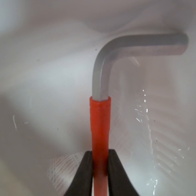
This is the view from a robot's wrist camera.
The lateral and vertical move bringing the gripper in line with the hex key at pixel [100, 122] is 0.001 m to the right and 0.041 m up.
